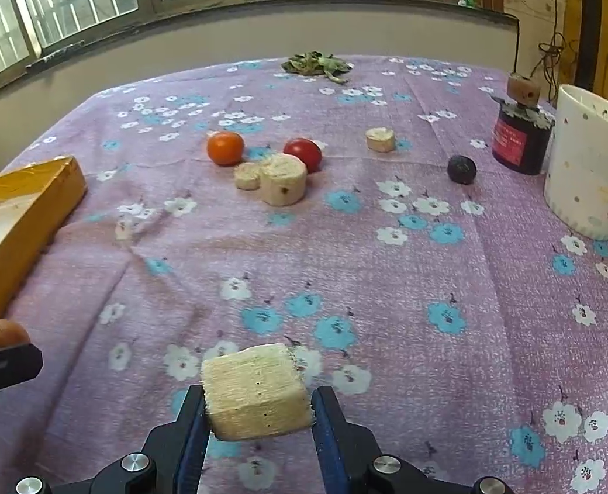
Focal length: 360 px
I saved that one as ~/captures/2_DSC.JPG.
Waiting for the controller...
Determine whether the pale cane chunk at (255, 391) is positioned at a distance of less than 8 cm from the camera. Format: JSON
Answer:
{"answer": false}
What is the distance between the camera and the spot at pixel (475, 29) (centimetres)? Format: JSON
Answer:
{"answer_cm": 105.2}
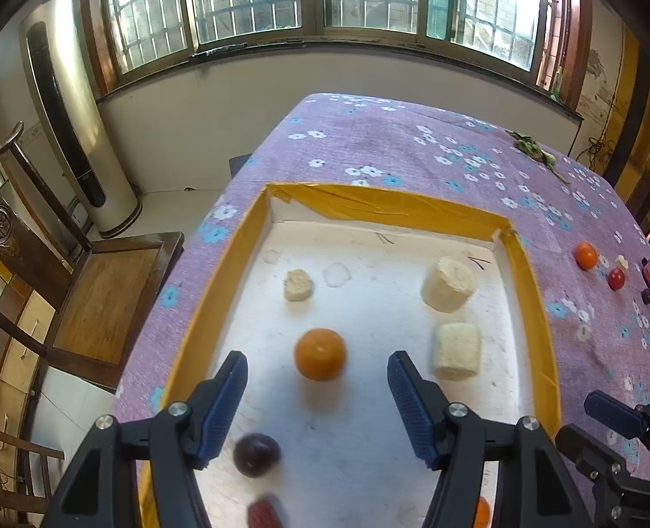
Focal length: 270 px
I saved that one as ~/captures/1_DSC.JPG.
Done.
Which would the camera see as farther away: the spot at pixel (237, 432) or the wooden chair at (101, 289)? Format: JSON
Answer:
{"answer": "wooden chair at (101, 289)"}
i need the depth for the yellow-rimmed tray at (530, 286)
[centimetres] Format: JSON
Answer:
{"answer_cm": 16.4}
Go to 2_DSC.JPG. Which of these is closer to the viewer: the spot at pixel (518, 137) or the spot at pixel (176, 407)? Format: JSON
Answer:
{"answer": "spot at pixel (176, 407)"}
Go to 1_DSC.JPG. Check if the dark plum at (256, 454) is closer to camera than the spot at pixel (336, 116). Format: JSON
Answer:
{"answer": true}
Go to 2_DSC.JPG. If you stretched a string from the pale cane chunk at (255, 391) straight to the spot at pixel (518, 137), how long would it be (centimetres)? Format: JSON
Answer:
{"answer_cm": 32.4}
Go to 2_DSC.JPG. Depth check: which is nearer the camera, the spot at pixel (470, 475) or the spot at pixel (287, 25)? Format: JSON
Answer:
{"answer": "spot at pixel (470, 475)"}
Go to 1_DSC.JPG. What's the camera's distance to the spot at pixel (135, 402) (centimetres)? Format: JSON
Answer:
{"answer_cm": 13.6}
